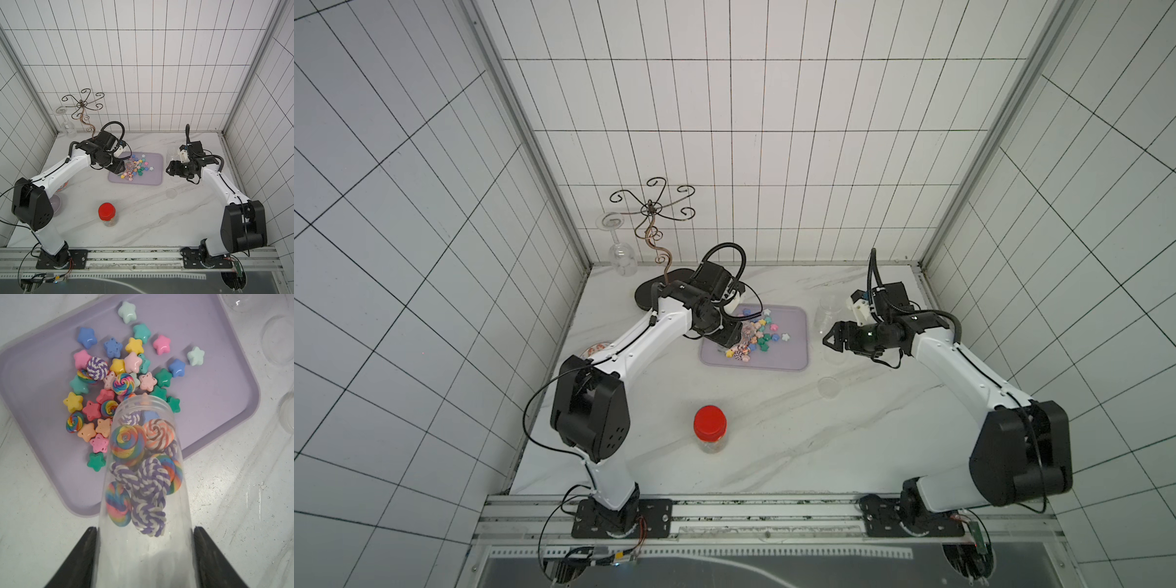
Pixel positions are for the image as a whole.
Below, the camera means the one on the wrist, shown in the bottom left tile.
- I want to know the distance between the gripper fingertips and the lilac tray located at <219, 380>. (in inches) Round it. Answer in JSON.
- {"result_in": 9}
